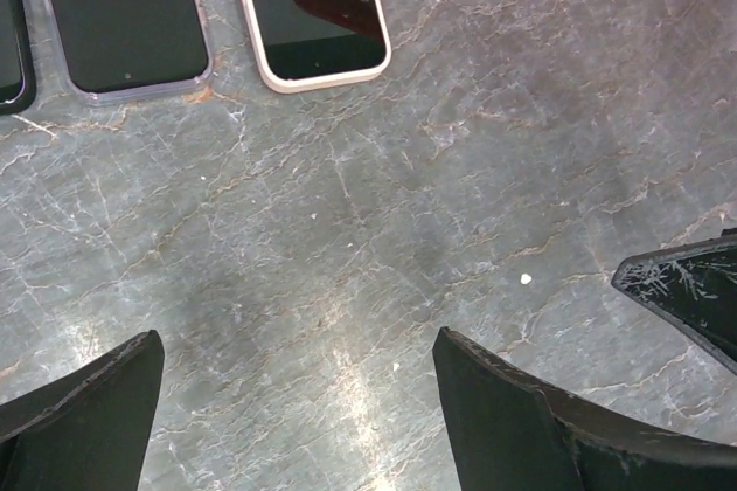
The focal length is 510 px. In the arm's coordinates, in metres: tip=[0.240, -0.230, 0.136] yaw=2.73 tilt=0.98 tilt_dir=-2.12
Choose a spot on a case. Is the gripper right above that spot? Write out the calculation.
Case: at (175, 88)
Spot straight below the gripper: (253, 336)
Error right in the image ≈ -0.043 m
Error up in the image ≈ 0.129 m
Image right, in the arm's axes = (cos(yaw), sin(yaw)) = (cos(2.73), sin(2.73)) = (-0.916, 0.400)
Image up, in the arm's axes = (-sin(yaw), cos(yaw)) = (-0.400, -0.916)
Move = error right * image right + error up * image up = -0.043 * (-0.916, 0.400) + 0.129 * (-0.400, -0.916) = (-0.012, -0.135) m
Target = tip + move = (0.240, -0.230) + (-0.012, -0.135) = (0.228, -0.365) m
Distance to move = sqrt((-0.012)^2 + (-0.135)^2) = 0.136 m
Lined up (within 0.02 m)? 0.136 >= 0.02, so no
